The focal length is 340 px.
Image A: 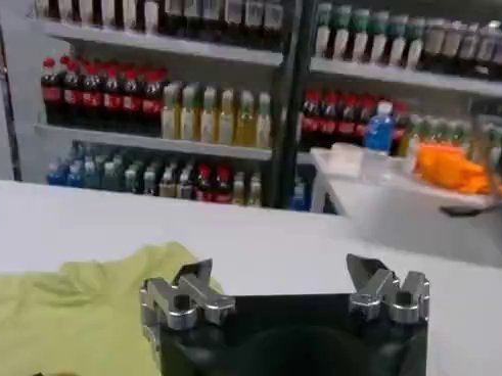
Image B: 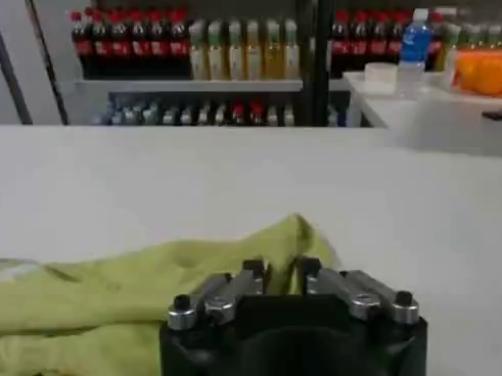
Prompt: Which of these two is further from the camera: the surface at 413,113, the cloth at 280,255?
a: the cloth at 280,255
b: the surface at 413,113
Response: b: the surface at 413,113

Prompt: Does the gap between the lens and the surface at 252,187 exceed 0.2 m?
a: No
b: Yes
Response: b: Yes

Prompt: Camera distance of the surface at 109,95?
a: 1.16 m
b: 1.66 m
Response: b: 1.66 m

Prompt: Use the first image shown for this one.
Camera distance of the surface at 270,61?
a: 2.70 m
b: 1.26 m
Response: b: 1.26 m

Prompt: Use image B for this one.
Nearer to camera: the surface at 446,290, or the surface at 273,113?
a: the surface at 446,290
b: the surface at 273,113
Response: a: the surface at 446,290

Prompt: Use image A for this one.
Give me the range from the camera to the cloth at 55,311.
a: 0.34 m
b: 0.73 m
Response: a: 0.34 m

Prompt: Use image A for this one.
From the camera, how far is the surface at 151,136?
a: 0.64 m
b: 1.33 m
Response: b: 1.33 m

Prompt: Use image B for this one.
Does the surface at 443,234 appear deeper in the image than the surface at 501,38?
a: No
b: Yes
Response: a: No

